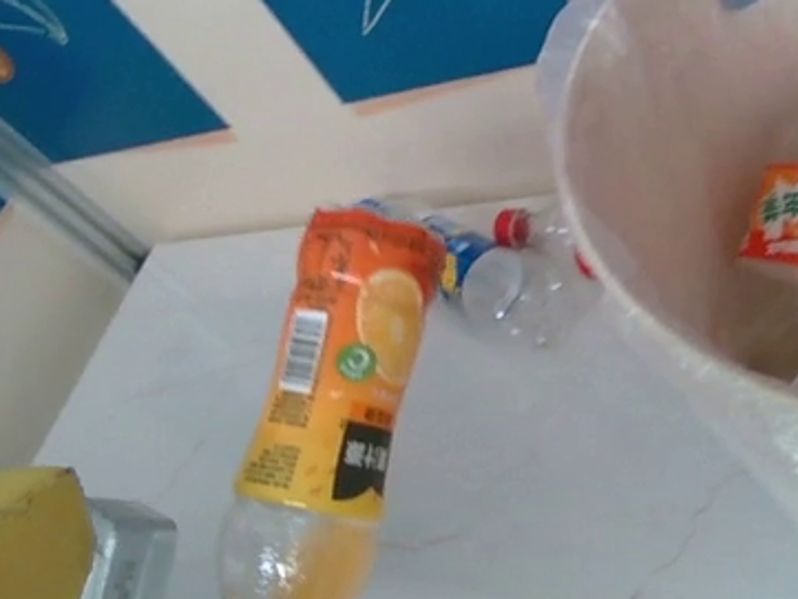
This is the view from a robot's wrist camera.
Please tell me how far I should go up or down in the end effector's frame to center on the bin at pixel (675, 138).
Go 0.060m down.
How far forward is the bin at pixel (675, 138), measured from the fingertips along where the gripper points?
The bin at pixel (675, 138): 0.252m.
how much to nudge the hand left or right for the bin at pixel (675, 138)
That's 0.064m to the right.
